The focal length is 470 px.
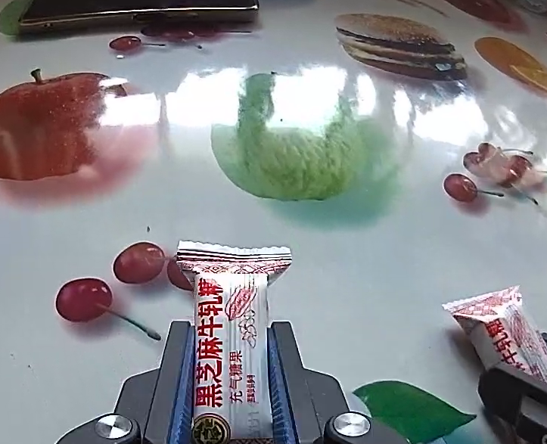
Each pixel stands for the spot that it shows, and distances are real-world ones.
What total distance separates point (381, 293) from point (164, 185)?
97 millimetres

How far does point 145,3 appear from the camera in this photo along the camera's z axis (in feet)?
0.897

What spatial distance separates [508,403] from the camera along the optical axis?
0.133 metres

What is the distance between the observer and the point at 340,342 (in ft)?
0.513

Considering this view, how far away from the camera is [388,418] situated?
0.464 ft

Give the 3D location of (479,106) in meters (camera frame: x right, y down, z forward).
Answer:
(0.127, -0.069, 0.258)

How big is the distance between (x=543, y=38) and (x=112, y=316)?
42.0 centimetres

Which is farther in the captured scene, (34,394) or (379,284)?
(379,284)

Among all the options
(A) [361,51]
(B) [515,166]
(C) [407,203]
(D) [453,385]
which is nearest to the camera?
(D) [453,385]

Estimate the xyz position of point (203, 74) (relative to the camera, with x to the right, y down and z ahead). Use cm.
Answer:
(-3.7, -8.0, 24.0)

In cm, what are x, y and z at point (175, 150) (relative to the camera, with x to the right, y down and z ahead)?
(-4.3, -3.2, 20.3)

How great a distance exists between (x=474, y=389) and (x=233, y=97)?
0.174 m

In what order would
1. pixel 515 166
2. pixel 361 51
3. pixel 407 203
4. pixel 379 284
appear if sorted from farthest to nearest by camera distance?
pixel 361 51
pixel 515 166
pixel 407 203
pixel 379 284

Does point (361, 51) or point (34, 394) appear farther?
point (361, 51)

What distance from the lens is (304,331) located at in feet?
0.517

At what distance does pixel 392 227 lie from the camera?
19.1 cm

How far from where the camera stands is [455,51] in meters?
0.298

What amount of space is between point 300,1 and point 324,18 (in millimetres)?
27

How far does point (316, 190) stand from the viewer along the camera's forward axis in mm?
198

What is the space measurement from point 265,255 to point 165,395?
0.060 metres

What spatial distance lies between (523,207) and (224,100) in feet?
0.528

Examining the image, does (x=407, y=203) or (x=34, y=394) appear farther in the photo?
(x=407, y=203)

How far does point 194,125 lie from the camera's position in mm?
214
